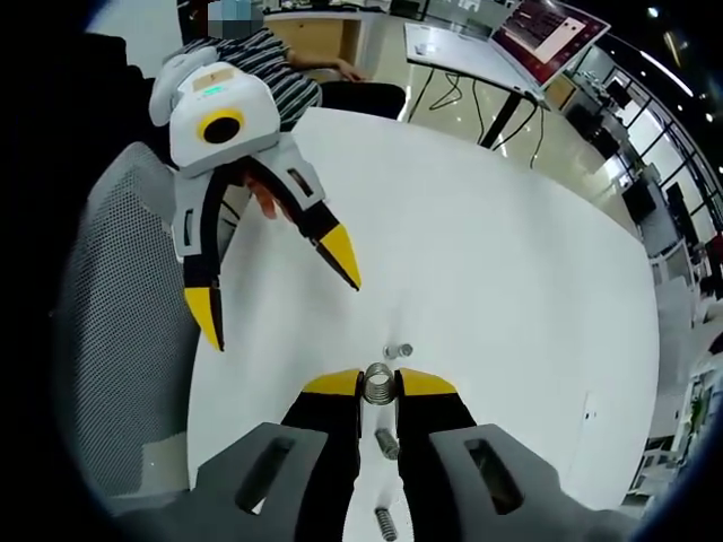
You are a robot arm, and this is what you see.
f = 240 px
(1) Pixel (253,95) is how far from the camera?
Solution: 9.5cm
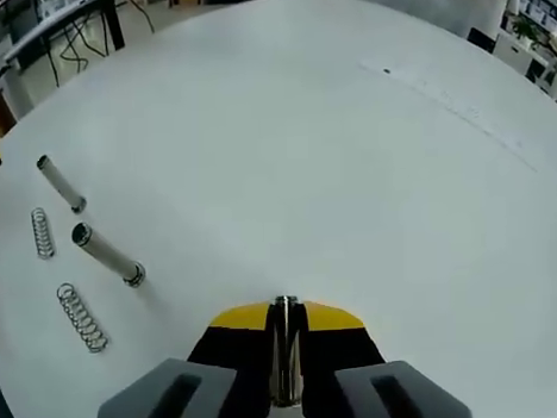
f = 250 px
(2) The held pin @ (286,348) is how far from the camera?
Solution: 10.7cm
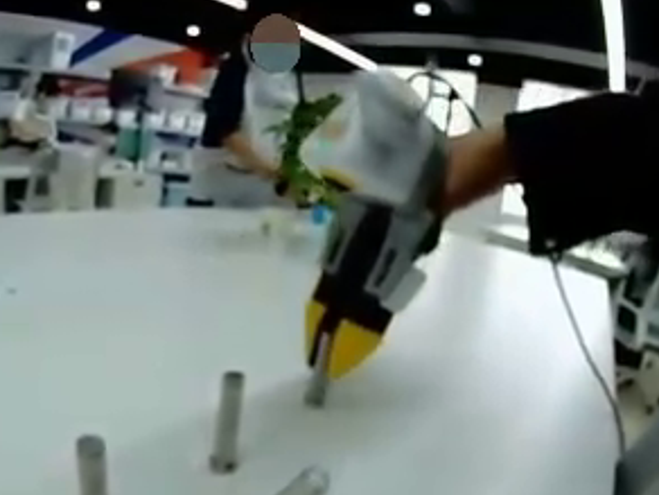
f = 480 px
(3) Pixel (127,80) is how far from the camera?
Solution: 396.1cm
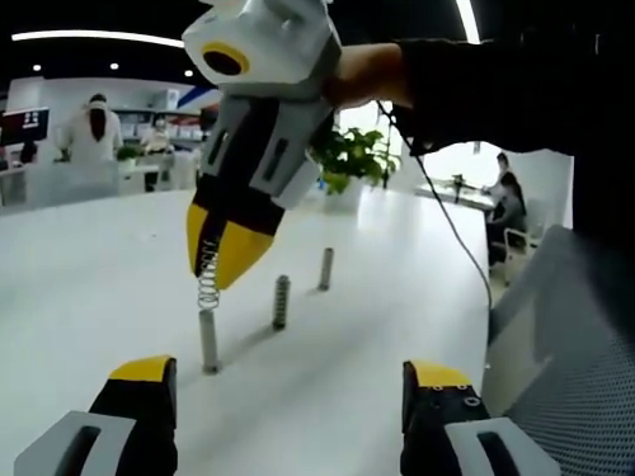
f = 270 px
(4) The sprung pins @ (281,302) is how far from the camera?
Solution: 26.4cm
